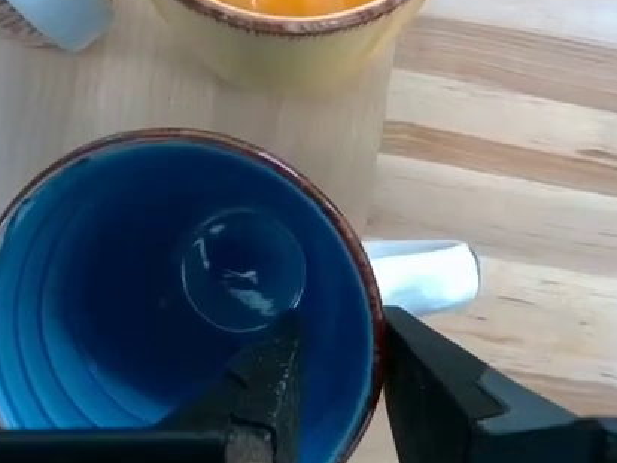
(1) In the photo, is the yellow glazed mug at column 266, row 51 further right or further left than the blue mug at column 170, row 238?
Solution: right
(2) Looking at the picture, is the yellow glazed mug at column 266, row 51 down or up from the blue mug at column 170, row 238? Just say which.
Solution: up
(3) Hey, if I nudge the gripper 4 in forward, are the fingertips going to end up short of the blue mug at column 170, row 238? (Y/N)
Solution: N
